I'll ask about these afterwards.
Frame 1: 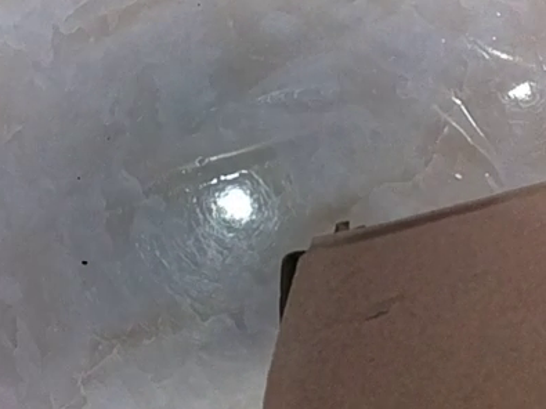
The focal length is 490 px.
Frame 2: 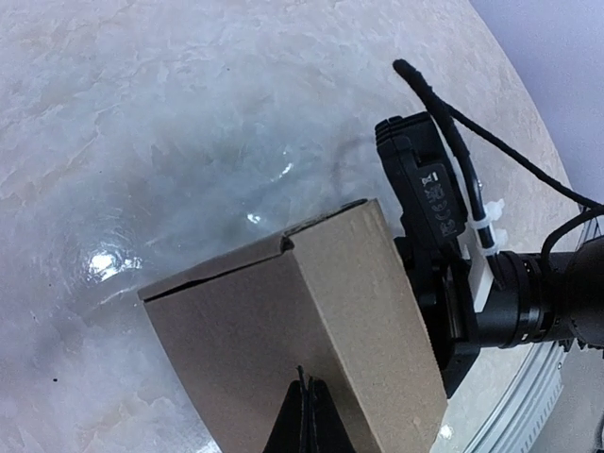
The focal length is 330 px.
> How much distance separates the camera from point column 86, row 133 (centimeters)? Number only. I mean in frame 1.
21
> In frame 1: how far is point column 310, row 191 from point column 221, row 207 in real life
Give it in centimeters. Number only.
4
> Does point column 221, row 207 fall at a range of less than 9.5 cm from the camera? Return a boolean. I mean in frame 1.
false
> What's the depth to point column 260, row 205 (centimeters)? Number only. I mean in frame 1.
20
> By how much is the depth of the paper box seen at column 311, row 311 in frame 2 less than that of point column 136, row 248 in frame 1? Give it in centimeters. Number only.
11
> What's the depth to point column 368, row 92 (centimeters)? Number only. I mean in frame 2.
27
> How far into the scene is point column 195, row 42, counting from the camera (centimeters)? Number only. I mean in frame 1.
21
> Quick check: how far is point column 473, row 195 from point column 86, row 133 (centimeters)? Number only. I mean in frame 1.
17
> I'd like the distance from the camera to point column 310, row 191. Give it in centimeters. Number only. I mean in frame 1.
20
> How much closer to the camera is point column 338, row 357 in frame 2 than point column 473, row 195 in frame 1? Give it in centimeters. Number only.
10
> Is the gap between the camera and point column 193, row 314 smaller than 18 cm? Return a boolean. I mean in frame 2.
true
